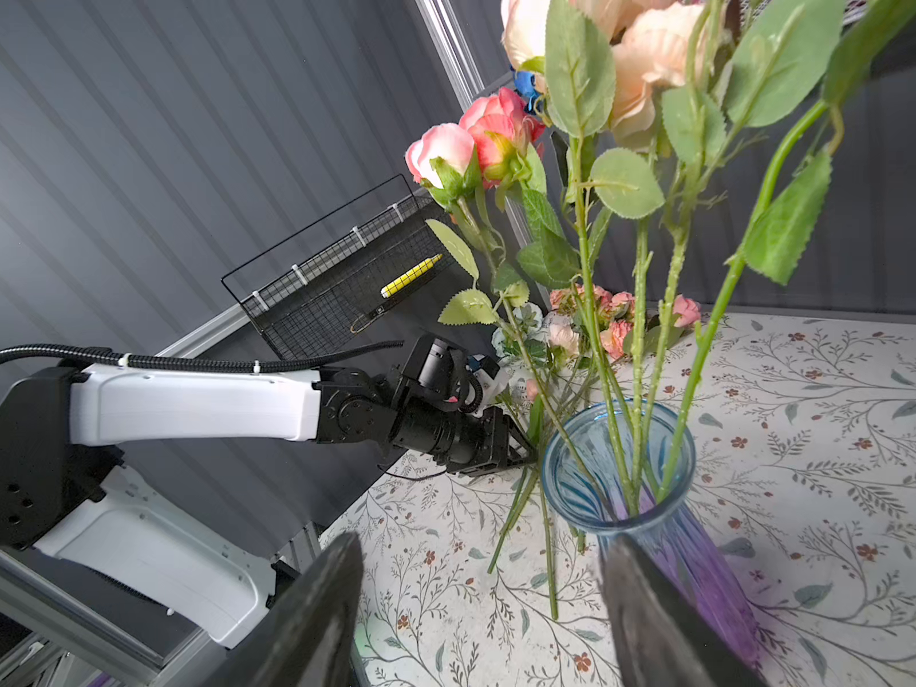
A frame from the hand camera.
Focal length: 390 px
**How far across, left or right, is the vase from the jaws? Reply in plain English.**
It's 4 inches right.

**In the direction the gripper is pointing, how far off is the vase? Reply in plain English.**
Around 4 inches forward.

